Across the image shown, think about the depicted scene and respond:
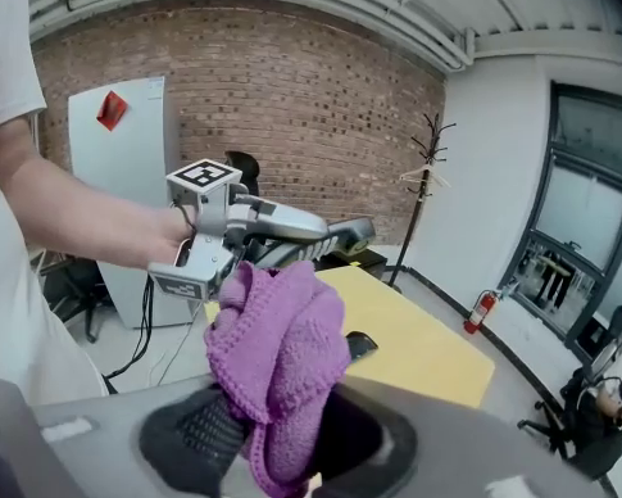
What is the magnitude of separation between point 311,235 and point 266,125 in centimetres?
154.8

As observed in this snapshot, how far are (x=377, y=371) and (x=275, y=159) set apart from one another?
62.11 inches

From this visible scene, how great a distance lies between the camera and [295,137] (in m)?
1.506

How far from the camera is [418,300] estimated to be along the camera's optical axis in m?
1.961

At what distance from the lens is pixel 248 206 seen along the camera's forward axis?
0.636 ft

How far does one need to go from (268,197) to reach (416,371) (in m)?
1.561

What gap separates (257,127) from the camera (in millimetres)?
1363

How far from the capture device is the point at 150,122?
65.3 cm

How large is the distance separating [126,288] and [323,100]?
1995 millimetres

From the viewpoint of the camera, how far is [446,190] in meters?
2.041

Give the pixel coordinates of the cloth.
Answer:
[278, 351]

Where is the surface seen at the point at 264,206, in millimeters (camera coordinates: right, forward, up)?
(-46, 196, 45)

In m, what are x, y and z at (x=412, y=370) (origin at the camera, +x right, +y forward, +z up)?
(0.230, 0.358, -0.253)

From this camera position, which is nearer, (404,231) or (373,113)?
(373,113)

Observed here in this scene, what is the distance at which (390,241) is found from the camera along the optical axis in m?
2.358

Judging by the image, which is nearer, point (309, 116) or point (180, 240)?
point (180, 240)

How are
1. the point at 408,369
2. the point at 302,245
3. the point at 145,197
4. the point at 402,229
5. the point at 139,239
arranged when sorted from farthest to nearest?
the point at 402,229
the point at 145,197
the point at 408,369
the point at 302,245
the point at 139,239

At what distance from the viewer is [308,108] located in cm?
144.1
